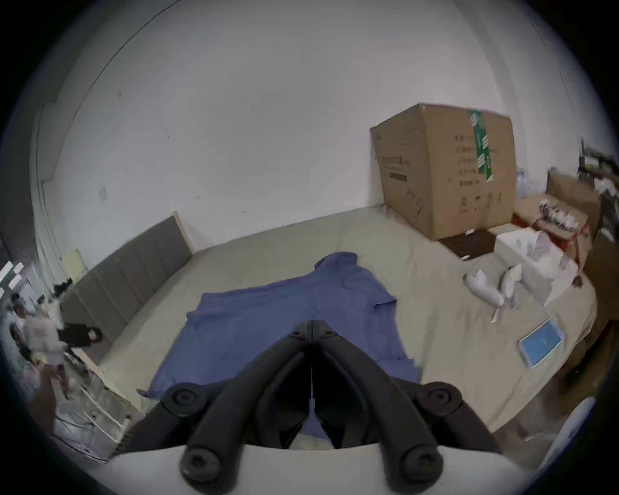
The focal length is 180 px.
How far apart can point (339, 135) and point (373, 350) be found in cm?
107.6

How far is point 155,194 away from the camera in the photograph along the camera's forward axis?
110.3 cm

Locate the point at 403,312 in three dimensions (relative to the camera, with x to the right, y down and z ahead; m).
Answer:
(0.216, 0.148, 0.369)

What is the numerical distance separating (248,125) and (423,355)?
1.302 m

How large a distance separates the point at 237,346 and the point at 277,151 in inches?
40.43

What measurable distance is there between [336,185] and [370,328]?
2.998 feet

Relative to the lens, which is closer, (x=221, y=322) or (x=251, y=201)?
(x=221, y=322)

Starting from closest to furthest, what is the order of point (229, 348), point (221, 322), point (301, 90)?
1. point (229, 348)
2. point (221, 322)
3. point (301, 90)

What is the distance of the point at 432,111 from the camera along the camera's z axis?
37.8 centimetres

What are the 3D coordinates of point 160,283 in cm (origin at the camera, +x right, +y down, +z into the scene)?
(-94.7, 22.8, 90.3)

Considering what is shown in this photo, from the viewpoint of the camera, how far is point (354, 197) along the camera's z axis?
43.74 inches

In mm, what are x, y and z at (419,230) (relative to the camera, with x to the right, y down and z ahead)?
(459, -72, 673)

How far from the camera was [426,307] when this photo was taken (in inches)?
13.98

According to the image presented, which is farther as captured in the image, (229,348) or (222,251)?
(222,251)

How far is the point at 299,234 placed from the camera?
103.5cm

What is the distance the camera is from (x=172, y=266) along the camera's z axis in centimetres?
104.7

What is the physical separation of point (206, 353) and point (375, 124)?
1.337 meters

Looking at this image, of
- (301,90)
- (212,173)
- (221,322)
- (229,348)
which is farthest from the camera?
(212,173)

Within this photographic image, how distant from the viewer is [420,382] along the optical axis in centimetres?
21.9

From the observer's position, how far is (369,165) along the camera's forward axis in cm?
101.5

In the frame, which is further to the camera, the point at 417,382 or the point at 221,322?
the point at 221,322

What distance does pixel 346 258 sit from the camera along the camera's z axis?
617 mm

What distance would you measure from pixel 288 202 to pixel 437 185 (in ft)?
2.836
